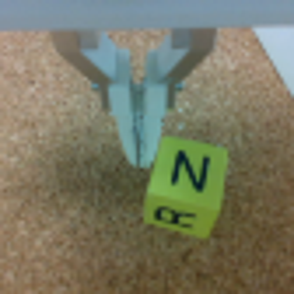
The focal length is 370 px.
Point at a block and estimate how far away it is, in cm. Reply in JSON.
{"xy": [187, 190], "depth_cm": 16.9}
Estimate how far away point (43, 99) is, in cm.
23.9
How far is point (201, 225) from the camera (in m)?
0.18
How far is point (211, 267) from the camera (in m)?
0.18
